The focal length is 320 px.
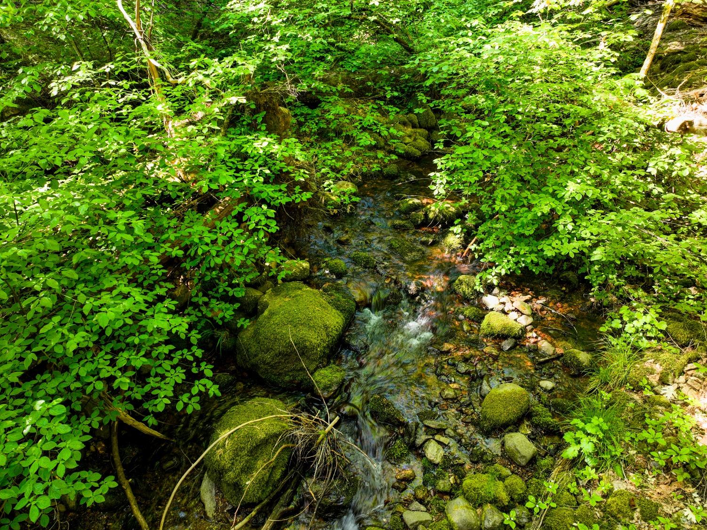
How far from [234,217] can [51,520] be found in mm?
3973

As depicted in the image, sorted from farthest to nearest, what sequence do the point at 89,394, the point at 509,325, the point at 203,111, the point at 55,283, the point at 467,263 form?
the point at 467,263
the point at 509,325
the point at 203,111
the point at 89,394
the point at 55,283

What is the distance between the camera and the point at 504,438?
3780 mm

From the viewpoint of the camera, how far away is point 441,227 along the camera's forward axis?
24.1 ft

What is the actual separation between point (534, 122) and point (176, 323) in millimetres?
5917

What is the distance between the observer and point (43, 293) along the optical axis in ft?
7.54

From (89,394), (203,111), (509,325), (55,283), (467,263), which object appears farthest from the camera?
(467,263)

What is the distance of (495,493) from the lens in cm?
322

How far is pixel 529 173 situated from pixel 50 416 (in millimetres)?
6436

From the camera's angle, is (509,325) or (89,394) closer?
(89,394)

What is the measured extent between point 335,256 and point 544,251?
378 cm

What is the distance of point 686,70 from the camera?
21.8 ft

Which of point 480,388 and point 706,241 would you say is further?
point 480,388

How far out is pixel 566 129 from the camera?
504 cm

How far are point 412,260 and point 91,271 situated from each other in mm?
5200

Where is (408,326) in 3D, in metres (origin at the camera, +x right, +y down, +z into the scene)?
(0.96, 1.08, 5.52)

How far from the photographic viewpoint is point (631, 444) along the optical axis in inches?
128

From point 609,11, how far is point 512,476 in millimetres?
11609

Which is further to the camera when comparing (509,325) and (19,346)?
(509,325)

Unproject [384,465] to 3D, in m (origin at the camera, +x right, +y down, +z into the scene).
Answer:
(0.37, 2.37, 3.72)

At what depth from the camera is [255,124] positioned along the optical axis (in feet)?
19.6

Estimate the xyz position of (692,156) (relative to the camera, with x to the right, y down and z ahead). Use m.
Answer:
(4.83, -1.55, 4.50)

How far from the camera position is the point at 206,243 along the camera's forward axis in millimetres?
4101
